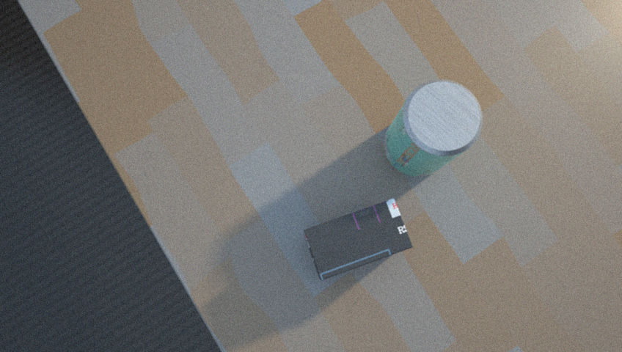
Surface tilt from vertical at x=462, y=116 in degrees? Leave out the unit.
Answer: 90
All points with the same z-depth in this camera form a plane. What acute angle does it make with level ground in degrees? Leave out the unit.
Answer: 11
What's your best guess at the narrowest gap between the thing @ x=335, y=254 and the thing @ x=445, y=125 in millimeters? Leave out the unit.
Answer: 42
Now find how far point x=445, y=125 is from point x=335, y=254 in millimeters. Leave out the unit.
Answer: 159
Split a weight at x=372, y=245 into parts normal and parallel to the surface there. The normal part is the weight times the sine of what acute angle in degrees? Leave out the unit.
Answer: 90
